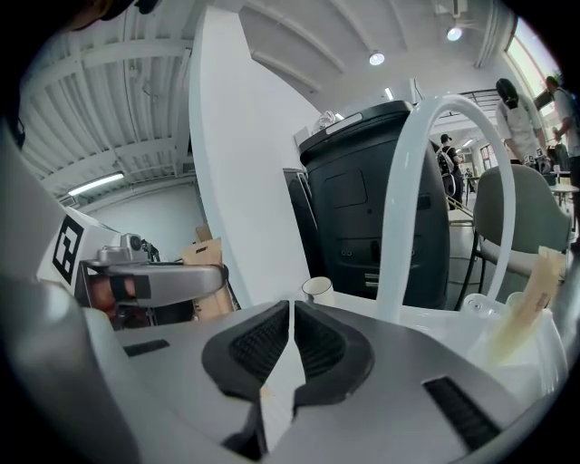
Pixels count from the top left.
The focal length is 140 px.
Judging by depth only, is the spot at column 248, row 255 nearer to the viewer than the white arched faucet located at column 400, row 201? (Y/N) N
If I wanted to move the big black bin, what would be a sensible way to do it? Check how heavy it is first, then move it slowly with a firm grip so it doesn't tip over.
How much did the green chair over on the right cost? I can't tell what the chair cost from a photo.
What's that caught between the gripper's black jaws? A flat, whitish, pointed piece
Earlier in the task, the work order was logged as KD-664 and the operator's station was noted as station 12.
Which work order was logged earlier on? The work order logged earlier was KD-664.
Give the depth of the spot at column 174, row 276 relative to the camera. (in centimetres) 8.6 cm
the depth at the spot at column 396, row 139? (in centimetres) 32.1 cm
